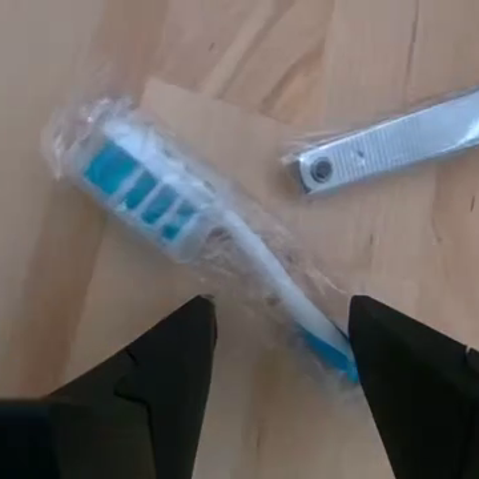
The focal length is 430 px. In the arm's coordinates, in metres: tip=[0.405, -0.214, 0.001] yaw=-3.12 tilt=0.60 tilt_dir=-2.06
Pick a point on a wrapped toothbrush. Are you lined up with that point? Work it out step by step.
Wrapped toothbrush: pixel (201, 224)
Where the gripper would land if it went straight down: (284, 318)
Error right in the image ≈ -0.023 m
Error up in the image ≈ 0.022 m
Image right, in the arm's axes = (cos(yaw), sin(yaw)) = (cos(-3.12), sin(-3.12)) = (-1.000, -0.022)
Image up, in the arm's axes = (-sin(yaw), cos(yaw)) = (0.022, -1.000)
Move = error right × image right + error up × image up = -0.023 × (-1.000, -0.022) + 0.022 × (0.022, -1.000) = (0.023, -0.021) m
New position = tip + move = (0.405, -0.214) + (0.023, -0.021) = (0.428, -0.235) m
Length of the move = √(0.023² + (-0.021)²) = 0.031 m
Lined up (within 0.02 m)? 0.031 ≥ 0.02, so no
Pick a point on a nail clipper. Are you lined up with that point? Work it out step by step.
Nail clipper: pixel (415, 131)
Where the gripper would land if it went straight down: (284, 318)
Error right in the image ≈ 0.037 m
Error up in the image ≈ 0.052 m
Image right, in the arm's axes = (cos(yaw), sin(yaw)) = (cos(-3.12), sin(-3.12)) = (-1.000, -0.022)
Image up, in the arm's axes = (-sin(yaw), cos(yaw)) = (0.022, -1.000)
Move = error right × image right + error up × image up = 0.037 × (-1.000, -0.022) + 0.052 × (0.022, -1.000) = (-0.036, -0.053) m
New position = tip + move = (0.405, -0.214) + (-0.036, -0.053) = (0.369, -0.267) m
Length of the move = √((-0.036)² + (-0.053)²) = 0.064 m
Lined up (within 0.02 m)? 0.064 ≥ 0.02, so no
